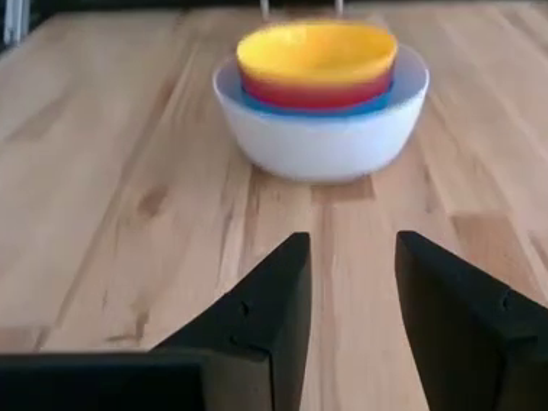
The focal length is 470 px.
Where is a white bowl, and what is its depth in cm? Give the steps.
Position in the image: (324, 148)
Opposite edges: (228, 125), (420, 109)
Size in pixels = sqrt((420 - 228)^2 + (125 - 109)^2) = 193 px
True size ≈ 13.1 cm
Depth = focal length * true size / size in pixels = 470 * 13.1 / 193 = 31.9 cm
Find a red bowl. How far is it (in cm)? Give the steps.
Position in the image: (285, 96)
Opposite edges: (243, 89), (388, 89)
Size in pixels = 388 - 243 = 145 px
True size ≈ 10.1 cm
Depth = focal length * true size / size in pixels = 470 * 10.1 / 145 = 32.7 cm
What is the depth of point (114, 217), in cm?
31.3
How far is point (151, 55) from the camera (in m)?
0.54
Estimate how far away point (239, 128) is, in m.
0.32
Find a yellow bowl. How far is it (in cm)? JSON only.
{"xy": [321, 52], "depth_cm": 39.3}
